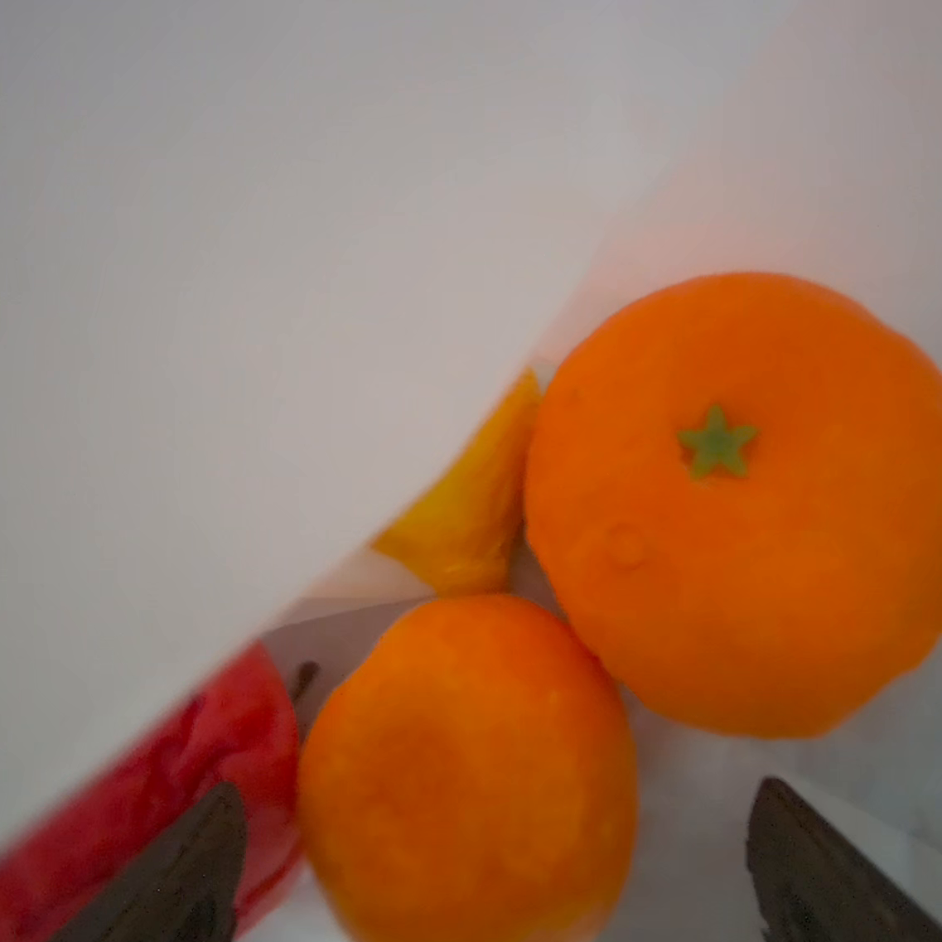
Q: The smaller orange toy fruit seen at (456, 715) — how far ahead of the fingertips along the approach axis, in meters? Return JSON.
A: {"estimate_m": 0.007}
